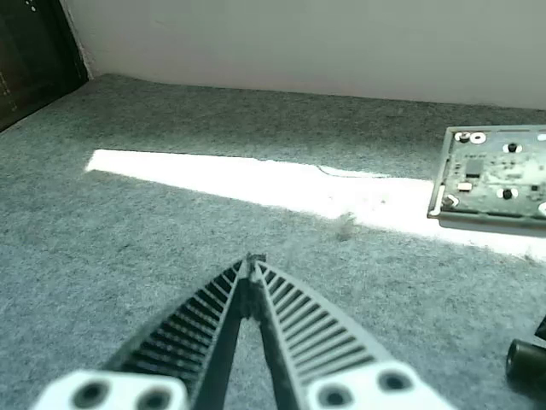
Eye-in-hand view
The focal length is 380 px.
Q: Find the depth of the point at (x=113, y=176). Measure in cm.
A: approximately 36.3 cm
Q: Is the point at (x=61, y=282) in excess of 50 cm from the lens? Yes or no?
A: no
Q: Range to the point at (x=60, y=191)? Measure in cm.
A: approximately 35.1 cm
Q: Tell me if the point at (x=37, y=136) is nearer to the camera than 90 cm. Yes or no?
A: yes
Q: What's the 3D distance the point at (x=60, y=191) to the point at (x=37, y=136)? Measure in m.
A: approximately 0.131 m
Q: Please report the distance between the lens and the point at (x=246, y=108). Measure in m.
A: approximately 0.445 m
